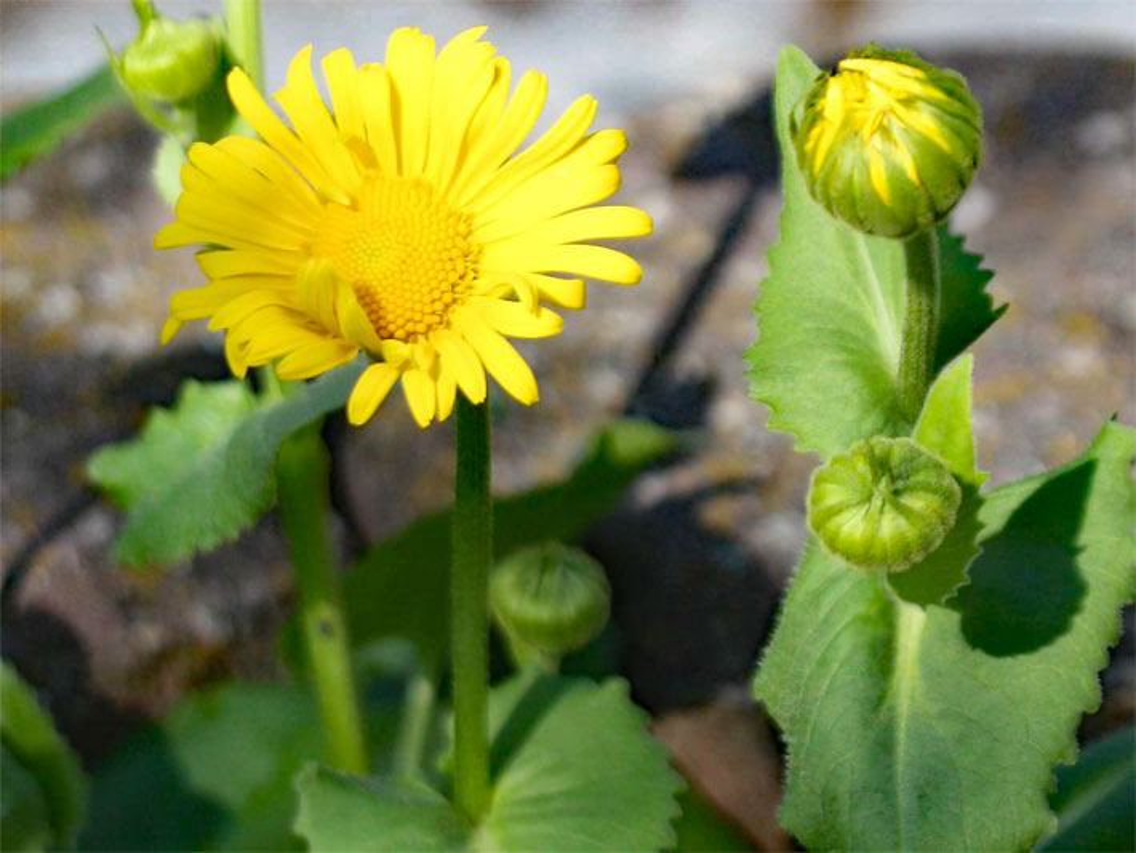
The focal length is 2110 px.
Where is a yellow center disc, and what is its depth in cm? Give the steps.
Pixel: (400, 255)
Endpoints: (359, 194), (445, 319)
Size in the image = sqrt((445 - 359)**2 + (319 - 194)**2) = 152 px
Real size ~ 1.5 cm
Distance = focal length * real size / size in the image = 2110 * 1.5 / 152 = 20.8 cm
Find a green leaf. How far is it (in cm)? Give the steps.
Pixel: (844, 309)
Endpoints: (802, 53), (860, 437)
Size in the image = sqrt((860 - 802)**2 + (437 - 53)**2) = 388 px
Real size ~ 4.1 cm
Distance = focal length * real size / size in the image = 2110 * 4.1 / 388 = 22.3 cm
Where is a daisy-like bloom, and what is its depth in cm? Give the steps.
Pixel: (400, 224)
Endpoints: (156, 244), (645, 215)
Size in the image = sqrt((645 - 156)**2 + (244 - 215)**2) = 490 px
Real size ~ 4.7 cm
Distance = focal length * real size / size in the image = 2110 * 4.7 / 490 = 20.2 cm
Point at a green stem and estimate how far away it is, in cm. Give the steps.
Pixel: (472, 608)
Endpoints: (472, 404), (472, 820)
Size in the image = 820 - 404 = 416 px
Real size ~ 4.3 cm
Distance = focal length * real size / size in the image = 2110 * 4.3 / 416 = 21.8 cm
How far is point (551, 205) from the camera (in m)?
0.198
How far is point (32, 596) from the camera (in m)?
0.306
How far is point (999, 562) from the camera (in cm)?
21.8
